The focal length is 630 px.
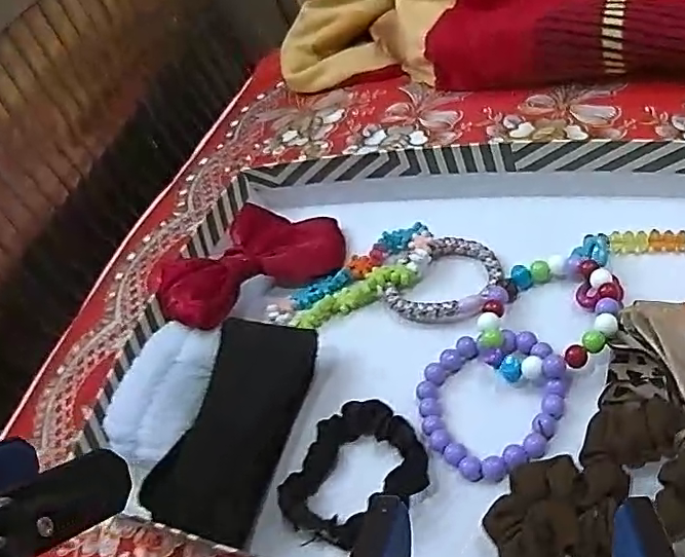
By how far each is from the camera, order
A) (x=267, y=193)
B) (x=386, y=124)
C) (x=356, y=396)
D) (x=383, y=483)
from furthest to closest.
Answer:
(x=386, y=124), (x=267, y=193), (x=356, y=396), (x=383, y=483)

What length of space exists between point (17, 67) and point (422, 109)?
0.38 metres

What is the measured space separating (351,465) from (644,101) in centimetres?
28.0

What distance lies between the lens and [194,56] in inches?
27.18

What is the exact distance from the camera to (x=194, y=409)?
0.29 meters

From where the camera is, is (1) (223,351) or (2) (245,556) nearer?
(2) (245,556)

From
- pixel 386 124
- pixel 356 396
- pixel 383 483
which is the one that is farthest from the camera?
pixel 386 124

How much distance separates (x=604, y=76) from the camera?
1.231 feet

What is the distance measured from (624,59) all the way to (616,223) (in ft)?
0.44

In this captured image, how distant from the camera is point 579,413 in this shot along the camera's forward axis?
0.23 m

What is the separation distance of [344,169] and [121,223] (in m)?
0.35

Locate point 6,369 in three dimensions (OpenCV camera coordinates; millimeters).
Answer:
(-315, 71, 523)

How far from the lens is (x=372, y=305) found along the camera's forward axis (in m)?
0.32

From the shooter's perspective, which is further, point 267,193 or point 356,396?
point 267,193

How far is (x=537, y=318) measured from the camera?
273 mm

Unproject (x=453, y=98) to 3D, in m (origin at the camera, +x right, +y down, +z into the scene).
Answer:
(0.074, -0.129, 0.435)

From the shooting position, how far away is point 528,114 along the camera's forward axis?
38.8cm

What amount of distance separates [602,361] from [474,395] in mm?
56

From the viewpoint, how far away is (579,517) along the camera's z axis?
0.18 metres

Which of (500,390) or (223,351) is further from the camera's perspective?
(223,351)

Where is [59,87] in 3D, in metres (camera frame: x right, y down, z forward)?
(-0.283, -0.186, 0.555)

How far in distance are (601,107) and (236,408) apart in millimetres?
280

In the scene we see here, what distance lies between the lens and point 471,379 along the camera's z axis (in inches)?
10.49
